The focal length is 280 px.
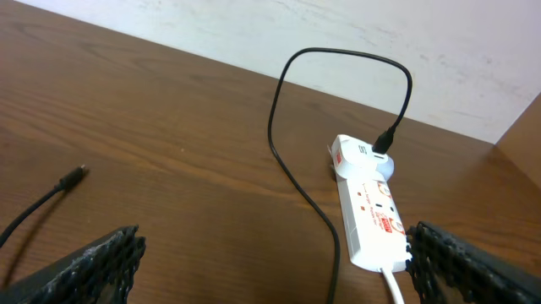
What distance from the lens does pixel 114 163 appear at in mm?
290

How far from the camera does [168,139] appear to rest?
1.121 ft

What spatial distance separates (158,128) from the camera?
355 millimetres

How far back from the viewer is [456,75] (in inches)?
22.10

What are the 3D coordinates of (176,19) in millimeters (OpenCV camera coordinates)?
(-182, -261, 539)

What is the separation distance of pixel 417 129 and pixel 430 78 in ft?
0.362

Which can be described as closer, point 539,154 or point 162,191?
point 162,191

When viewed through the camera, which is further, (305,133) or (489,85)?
(489,85)

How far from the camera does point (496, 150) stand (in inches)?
23.27

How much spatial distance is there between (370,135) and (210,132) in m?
0.288

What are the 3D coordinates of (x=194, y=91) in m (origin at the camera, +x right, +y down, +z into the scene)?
(-0.122, -0.098, 0.455)

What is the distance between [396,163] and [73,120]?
0.457 metres

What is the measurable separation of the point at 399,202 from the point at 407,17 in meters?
0.359

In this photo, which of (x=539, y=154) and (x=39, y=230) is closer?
(x=39, y=230)

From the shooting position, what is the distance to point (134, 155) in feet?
1.004

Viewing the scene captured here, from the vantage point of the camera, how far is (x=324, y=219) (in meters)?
0.304

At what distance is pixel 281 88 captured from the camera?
1.824ft

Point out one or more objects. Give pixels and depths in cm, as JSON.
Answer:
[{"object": "socket", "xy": [372, 216], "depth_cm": 28.8}]
